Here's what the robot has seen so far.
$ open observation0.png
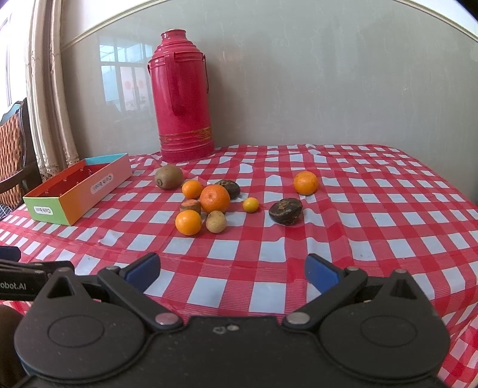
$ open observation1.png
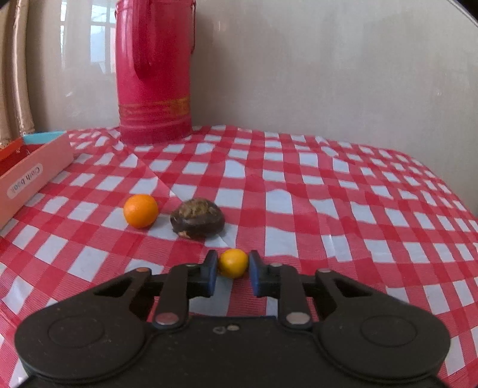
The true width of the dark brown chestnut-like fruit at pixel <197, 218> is 4.5 cm.
